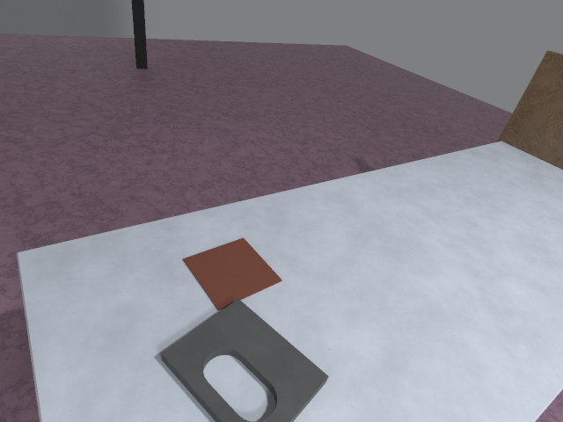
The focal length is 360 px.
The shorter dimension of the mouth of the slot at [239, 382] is 4.6 cm.
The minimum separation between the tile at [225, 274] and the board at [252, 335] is 0.4 cm.
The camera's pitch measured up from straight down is 55 deg.
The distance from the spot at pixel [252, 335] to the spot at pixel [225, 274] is 11.1 cm.
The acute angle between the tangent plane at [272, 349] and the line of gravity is 90 deg.
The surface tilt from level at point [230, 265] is 0 deg.
